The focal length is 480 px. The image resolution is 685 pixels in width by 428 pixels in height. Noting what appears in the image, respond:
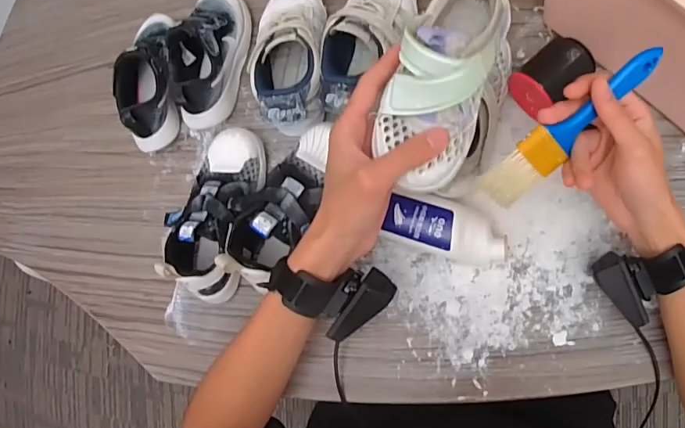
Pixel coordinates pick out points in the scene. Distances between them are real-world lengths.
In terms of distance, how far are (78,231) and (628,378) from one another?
632mm

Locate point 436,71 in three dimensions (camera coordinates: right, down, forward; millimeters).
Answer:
(62, -94, 307)

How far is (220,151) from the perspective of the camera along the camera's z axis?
0.479m

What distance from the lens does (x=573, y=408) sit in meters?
0.556

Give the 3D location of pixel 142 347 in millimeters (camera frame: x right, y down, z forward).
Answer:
(-224, 150, 488)

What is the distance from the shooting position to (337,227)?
0.341m

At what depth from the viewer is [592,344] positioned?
1.277 feet

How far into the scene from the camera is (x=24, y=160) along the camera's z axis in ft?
1.967

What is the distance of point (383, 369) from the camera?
16.94 inches

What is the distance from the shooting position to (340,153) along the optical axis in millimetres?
351

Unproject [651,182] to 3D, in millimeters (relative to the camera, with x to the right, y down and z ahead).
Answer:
(225, -19, 300)

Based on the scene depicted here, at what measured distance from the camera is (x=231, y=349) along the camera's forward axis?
0.389 m

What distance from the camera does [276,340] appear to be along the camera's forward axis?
1.260 feet
